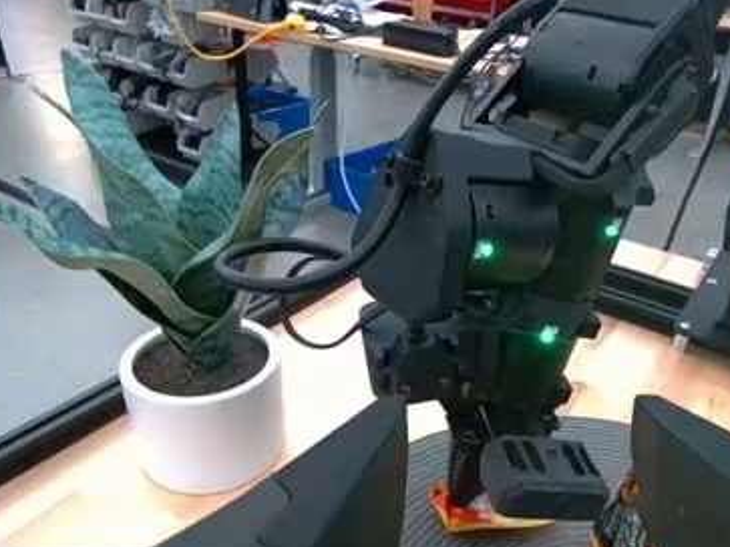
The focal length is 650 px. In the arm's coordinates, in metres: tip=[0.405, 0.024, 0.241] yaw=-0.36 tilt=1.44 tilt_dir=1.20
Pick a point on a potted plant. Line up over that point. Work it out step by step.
Potted plant: pixel (202, 362)
Where the gripper would land: below the picture
Error right in the picture ≈ -0.152 m
Error up in the picture ≈ 0.248 m
Picture right, in the arm's axes = (cos(yaw), sin(yaw)) = (cos(-0.36), sin(-0.36)) = (0.936, -0.352)
Picture up, in the arm's axes = (-sin(yaw), cos(yaw)) = (0.352, 0.936)
Move = error right × picture right + error up × picture up = -0.152 × (0.936, -0.352) + 0.248 × (0.352, 0.936) = (-0.055, 0.286) m
New position = tip + move = (0.405, 0.024) + (-0.055, 0.286) = (0.350, 0.310) m
Distance to move = √((-0.055)² + 0.286²) = 0.291 m
Already lined up (within 0.02 m)? 0.291 ≥ 0.02, so no
